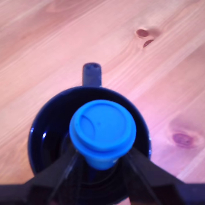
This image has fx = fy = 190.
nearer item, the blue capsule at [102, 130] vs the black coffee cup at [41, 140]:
blue capsule
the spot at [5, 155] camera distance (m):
0.208
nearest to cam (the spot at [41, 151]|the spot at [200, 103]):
spot at [41, 151]
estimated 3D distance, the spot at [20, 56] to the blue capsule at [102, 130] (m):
0.198
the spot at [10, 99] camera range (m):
0.228
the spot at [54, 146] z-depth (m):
0.156
